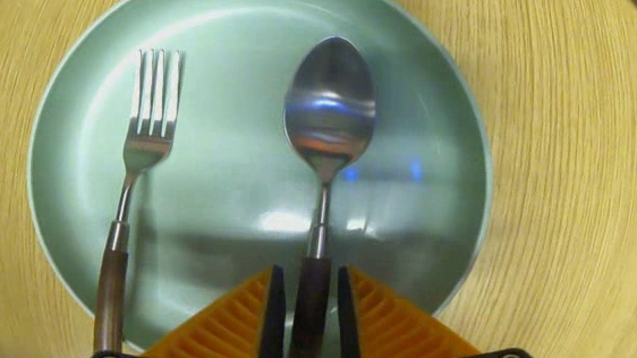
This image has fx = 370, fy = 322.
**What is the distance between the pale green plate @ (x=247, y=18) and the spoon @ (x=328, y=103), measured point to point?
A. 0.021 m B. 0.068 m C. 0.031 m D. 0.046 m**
B

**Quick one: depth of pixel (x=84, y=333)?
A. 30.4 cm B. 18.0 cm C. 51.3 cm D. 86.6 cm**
B

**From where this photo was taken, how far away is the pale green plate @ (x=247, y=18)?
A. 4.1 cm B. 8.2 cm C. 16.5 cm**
C

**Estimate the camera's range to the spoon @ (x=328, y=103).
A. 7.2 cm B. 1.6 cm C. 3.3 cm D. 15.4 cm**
D

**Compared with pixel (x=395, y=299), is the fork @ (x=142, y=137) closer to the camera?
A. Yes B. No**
B

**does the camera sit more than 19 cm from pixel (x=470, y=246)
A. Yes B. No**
B

